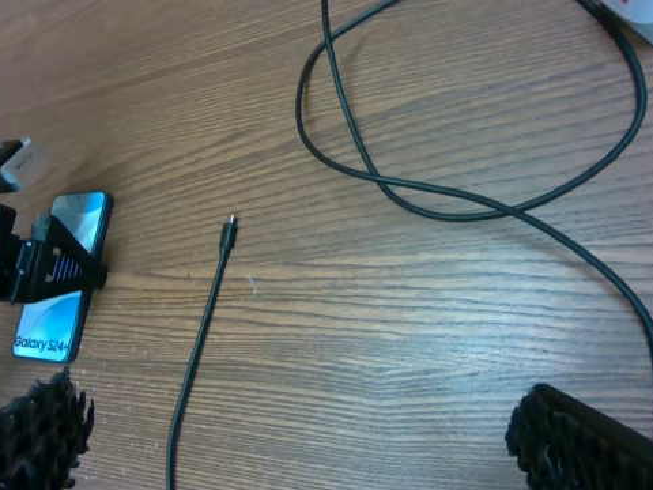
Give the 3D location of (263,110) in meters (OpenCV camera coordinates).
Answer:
(-0.054, -0.115, 0.376)

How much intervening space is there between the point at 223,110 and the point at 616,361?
343mm

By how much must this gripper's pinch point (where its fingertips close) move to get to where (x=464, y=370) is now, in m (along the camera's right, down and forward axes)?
(0.085, 0.039, 0.167)

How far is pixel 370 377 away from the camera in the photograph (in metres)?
0.28

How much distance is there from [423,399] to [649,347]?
0.12m

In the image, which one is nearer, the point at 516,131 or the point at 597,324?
the point at 597,324

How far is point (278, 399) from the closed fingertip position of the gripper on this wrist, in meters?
0.21

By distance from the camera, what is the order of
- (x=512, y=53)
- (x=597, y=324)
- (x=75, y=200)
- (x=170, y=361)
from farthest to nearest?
(x=75, y=200) > (x=170, y=361) > (x=512, y=53) > (x=597, y=324)

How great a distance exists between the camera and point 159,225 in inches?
14.94

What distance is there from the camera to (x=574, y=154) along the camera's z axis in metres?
0.28

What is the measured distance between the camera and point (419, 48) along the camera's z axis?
1.112 ft

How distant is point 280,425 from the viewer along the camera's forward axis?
29.0cm

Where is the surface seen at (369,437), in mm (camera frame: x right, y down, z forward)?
(26, 117, 269)

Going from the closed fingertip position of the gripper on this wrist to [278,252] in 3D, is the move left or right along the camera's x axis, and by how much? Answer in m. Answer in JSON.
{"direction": "left", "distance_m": 0.032}

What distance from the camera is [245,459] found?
0.958 ft

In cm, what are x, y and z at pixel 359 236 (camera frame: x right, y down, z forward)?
(2.3, -0.6, 31.0)

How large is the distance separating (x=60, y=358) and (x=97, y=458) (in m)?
0.09

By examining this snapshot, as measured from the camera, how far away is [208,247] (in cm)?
35.3

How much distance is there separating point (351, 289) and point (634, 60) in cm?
22.5

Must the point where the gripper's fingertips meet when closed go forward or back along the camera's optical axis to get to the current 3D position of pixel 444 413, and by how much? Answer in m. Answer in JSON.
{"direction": "forward", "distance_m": 0.164}

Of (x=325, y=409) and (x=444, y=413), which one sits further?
(x=325, y=409)

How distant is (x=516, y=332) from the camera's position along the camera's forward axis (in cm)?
25.8

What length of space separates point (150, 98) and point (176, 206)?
134 millimetres

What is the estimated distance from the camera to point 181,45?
1.448ft

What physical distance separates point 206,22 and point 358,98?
206 mm

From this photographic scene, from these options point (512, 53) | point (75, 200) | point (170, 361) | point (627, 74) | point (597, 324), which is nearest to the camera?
point (597, 324)
